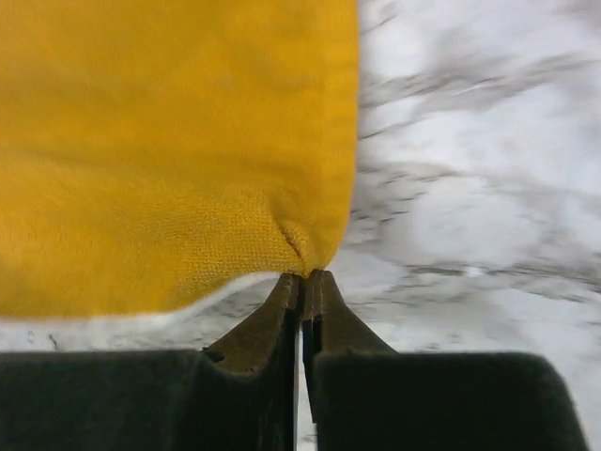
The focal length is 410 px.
- Identify whichever of pixel [310, 246] and pixel [66, 333] lies farther from the camera.
- Checking pixel [310, 246] against pixel [66, 333], the farther from the camera turns out to be pixel [66, 333].
- What's the distance from my viewpoint to pixel [29, 272]?
- Pixel [29, 272] has a depth from the camera of 20.7 cm.
- If I'm looking through this camera, how far away is pixel [212, 196]?
- Looking through the camera, pixel [212, 196] is about 19.3 cm away.
- how about pixel [408, 259], is it farther than 50 cm from the camera
Reply YES or NO.
- NO
- Find the real distance, not the image one, between pixel [212, 196] and pixel [408, 259].
- Between pixel [212, 196] and pixel [408, 259], the distance is 10.1 cm.
- What is the depth value of pixel [204, 55]?
- Measured from the camera, pixel [204, 55] is 19.5 cm away.
- So how far is pixel [66, 333] from pixel [202, 90]?
- The 3D distance between pixel [66, 333] and pixel [202, 90] comes to 14.5 cm.
- Estimate the true distance between pixel [204, 55] and pixel [310, 246].
- The 3D distance between pixel [204, 55] and pixel [310, 246] comes to 10.3 cm.
